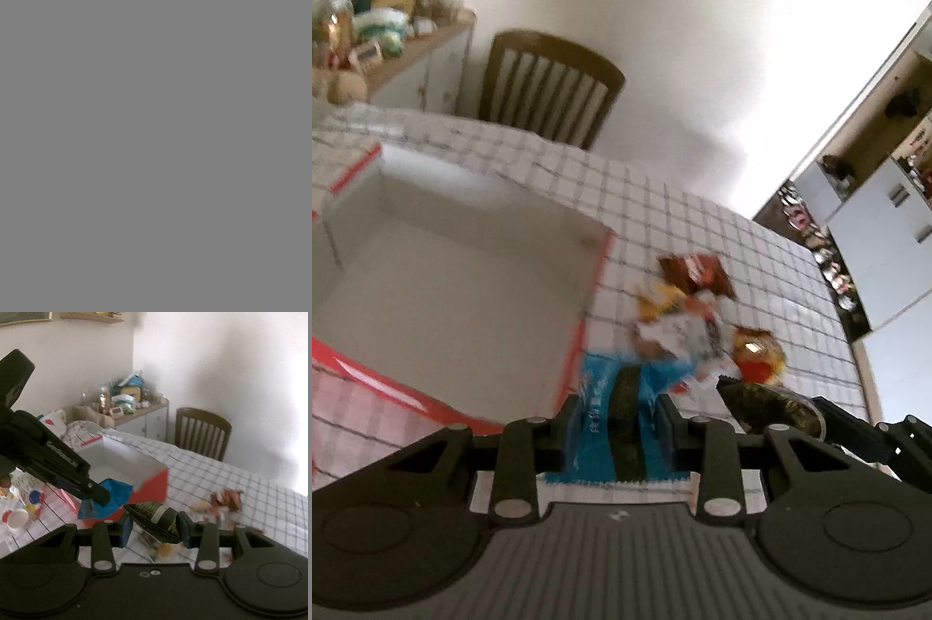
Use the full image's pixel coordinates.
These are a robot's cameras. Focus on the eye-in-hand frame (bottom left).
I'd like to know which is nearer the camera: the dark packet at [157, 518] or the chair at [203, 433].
dark packet

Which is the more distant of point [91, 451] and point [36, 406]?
point [36, 406]

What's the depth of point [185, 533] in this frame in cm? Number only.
9.6

